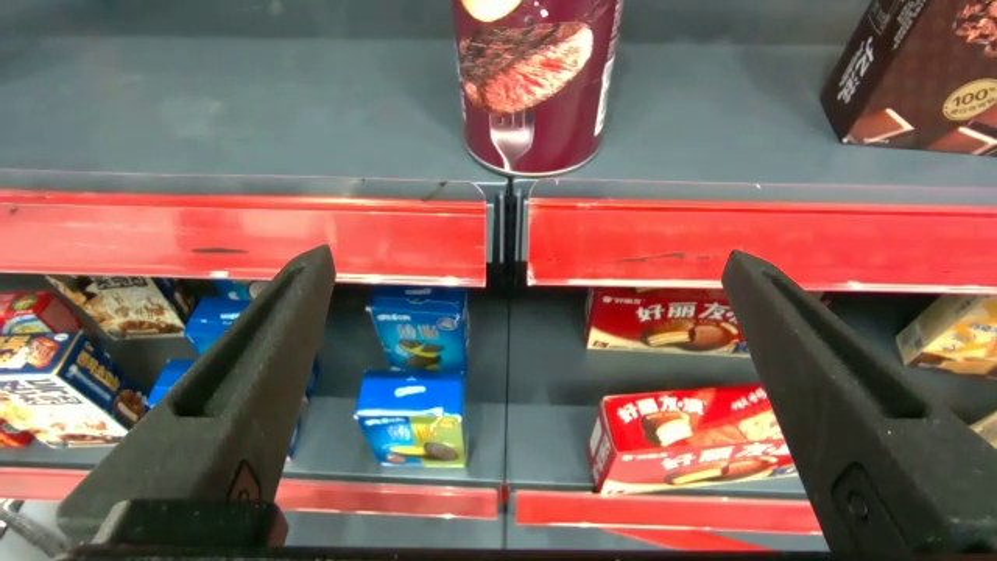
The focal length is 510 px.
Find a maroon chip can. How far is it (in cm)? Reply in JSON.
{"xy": [535, 44], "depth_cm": 18.6}
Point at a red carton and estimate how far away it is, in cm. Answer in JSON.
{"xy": [679, 438], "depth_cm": 45.4}
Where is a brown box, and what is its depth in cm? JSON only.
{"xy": [908, 95], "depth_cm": 21.9}
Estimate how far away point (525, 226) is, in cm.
22.9
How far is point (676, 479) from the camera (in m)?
0.498
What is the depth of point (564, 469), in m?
0.547
